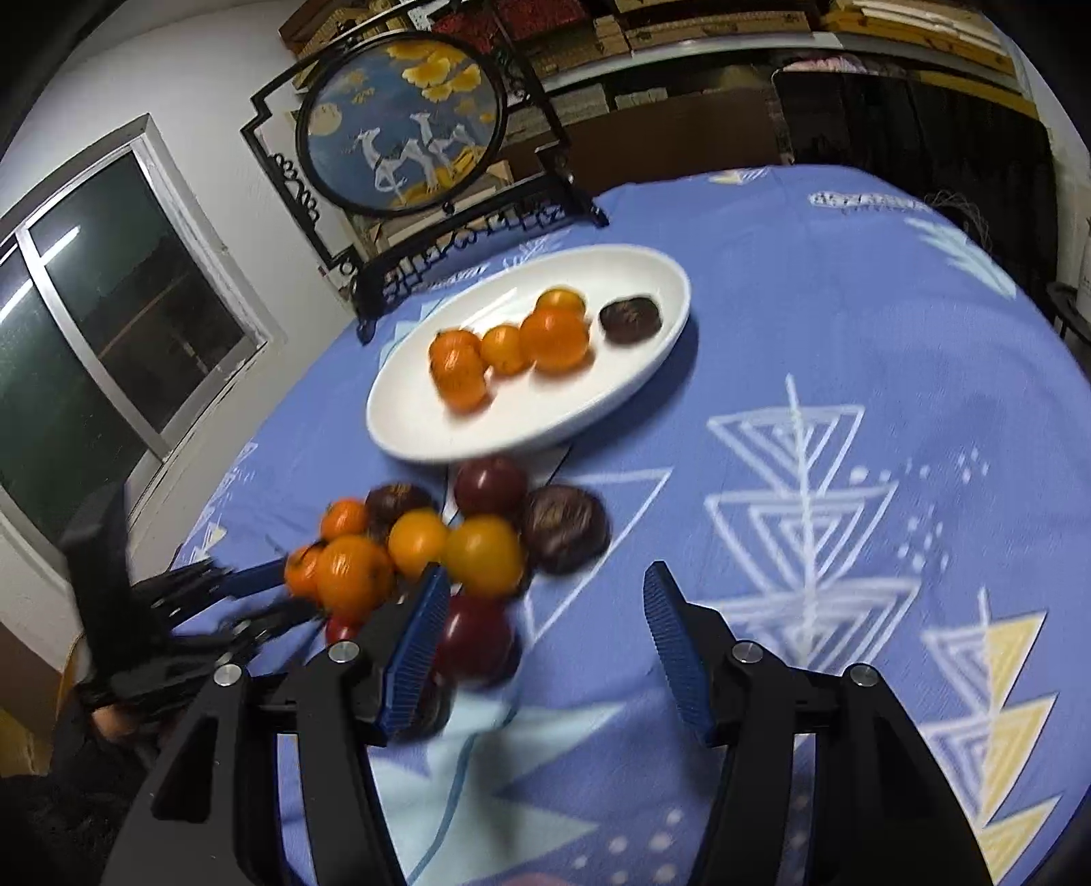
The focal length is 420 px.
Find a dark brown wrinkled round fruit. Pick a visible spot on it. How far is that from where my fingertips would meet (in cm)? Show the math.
Where the fingertips would meet: at (552, 580), depth ≈ 12.9 cm
Dark brown wrinkled round fruit: at (566, 524), depth ≈ 17.9 cm
Ahead = object depth - fingertip depth = 17.9 - 12.9 = 5.0 cm
Right of the fingertips ≈ 0.6 cm
Down from the fingertips ≈ -1.1 cm
Distance = √(ahead² + right² + down²) = √(5.0² + 0.6² + (-1.1)²) = 5.2 cm
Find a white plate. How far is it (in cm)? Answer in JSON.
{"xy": [532, 410], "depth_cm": 26.8}
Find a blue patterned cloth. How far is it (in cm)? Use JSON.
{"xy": [854, 459], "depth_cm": 15.7}
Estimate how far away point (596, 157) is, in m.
1.01
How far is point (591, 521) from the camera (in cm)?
17.8
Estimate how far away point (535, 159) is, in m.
1.07
